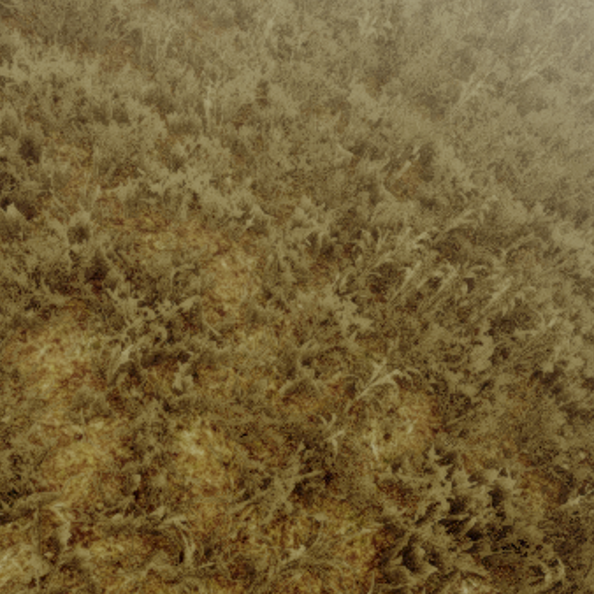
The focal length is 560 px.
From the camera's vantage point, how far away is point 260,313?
13.5 ft

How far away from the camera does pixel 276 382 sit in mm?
4055

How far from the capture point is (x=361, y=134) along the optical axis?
17.9 feet

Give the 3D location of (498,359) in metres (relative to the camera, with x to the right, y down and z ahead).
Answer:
(1.76, 0.55, 4.67)

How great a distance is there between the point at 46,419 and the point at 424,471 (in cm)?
254

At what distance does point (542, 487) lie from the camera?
430 cm

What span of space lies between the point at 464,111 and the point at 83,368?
15.2 ft

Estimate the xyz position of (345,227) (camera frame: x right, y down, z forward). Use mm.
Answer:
(460, -599, 5073)

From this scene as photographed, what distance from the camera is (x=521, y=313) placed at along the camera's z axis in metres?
4.81

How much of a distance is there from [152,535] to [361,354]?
1.99 metres

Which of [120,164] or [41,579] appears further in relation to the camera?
[120,164]

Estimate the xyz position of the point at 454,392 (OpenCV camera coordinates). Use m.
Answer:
(1.19, 0.73, 4.05)

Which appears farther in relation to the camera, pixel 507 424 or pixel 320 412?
pixel 507 424

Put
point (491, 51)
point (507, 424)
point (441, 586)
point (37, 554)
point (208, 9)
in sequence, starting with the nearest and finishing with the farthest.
point (37, 554) < point (441, 586) < point (507, 424) < point (208, 9) < point (491, 51)

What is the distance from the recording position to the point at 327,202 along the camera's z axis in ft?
16.2

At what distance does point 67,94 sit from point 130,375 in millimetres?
2013

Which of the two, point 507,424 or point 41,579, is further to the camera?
point 507,424

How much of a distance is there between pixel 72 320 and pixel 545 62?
6284mm

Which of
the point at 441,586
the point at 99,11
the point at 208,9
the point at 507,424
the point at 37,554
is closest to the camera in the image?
the point at 37,554

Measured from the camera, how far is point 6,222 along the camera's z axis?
3.86 metres

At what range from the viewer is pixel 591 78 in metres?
6.98

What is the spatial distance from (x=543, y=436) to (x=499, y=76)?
188 inches

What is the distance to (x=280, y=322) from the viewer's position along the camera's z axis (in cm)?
433
